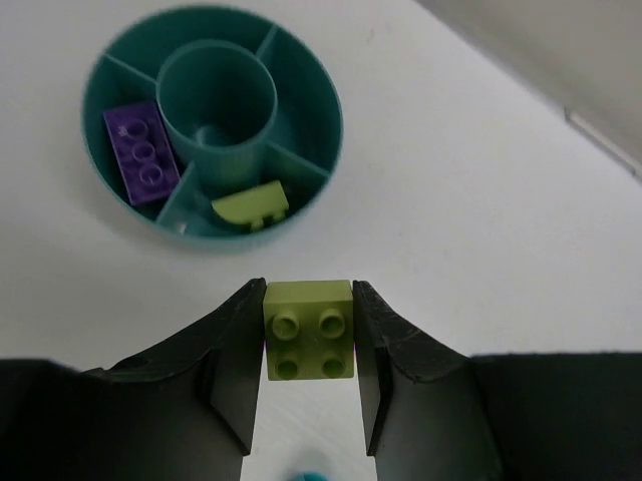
- Depth reading at the point at [164, 104] in inches?
= 8.2
- Depth reading at the point at [319, 229] in inches?
= 12.9
- Depth reading at the point at [47, 196] in inches?
= 11.3
